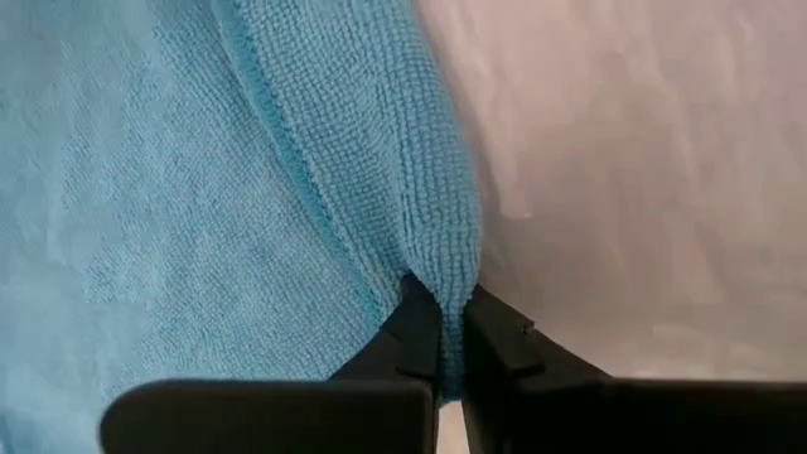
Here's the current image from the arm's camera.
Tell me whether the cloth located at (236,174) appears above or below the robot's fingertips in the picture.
Above
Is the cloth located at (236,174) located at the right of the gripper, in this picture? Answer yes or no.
No
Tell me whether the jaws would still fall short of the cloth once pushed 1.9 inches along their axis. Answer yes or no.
No
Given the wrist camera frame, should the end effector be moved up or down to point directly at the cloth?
Up
